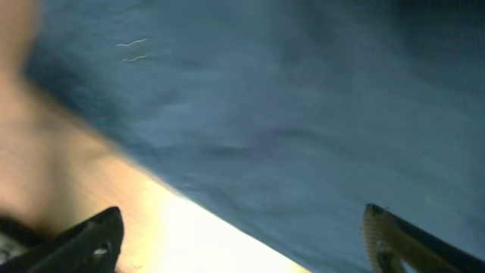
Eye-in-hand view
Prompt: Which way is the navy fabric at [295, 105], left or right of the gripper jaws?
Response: right

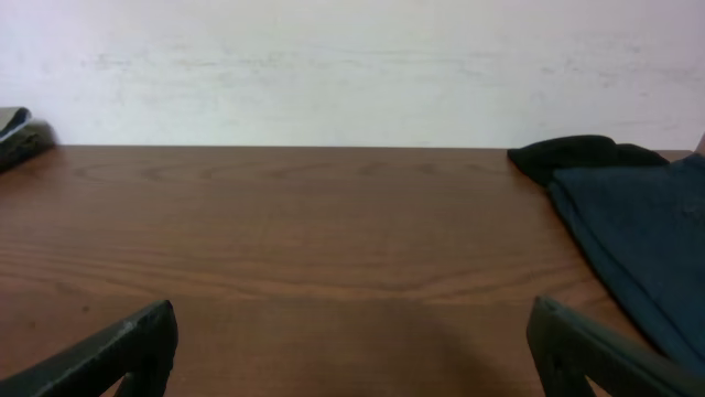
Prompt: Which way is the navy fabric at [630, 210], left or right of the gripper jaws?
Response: right

